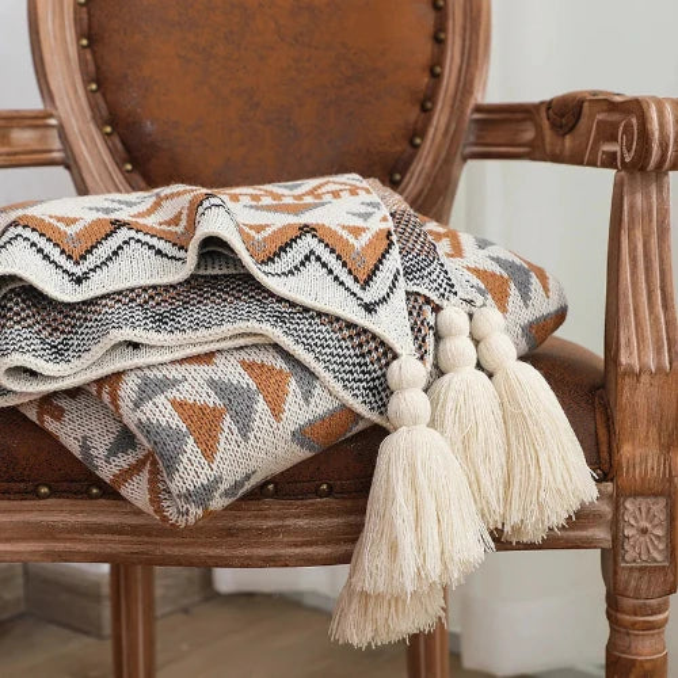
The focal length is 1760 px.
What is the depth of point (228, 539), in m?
1.450
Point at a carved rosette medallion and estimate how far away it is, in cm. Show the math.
Position in the image: (644, 530)
Edge pixels: (644, 564), (646, 496)
Span in pixels = sqrt((646 - 644)**2 + (564 - 496)**2) = 68 px
Physical span ~ 5.7 cm
Distance from the camera = focal length * physical span / span in pixels = 1760 * 5.7 / 68 = 147.5 cm
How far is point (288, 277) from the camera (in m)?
1.393
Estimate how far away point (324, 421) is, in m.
1.371
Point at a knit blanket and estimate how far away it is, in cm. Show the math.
Position in the image: (248, 384)
Edge pixels: (25, 412), (557, 286)
Span in pixels = sqrt((557 - 25)**2 + (412 - 286)**2) = 547 px
Physical span ~ 42.8 cm
Distance from the camera = focal length * physical span / span in pixels = 1760 * 42.8 / 547 = 137.7 cm
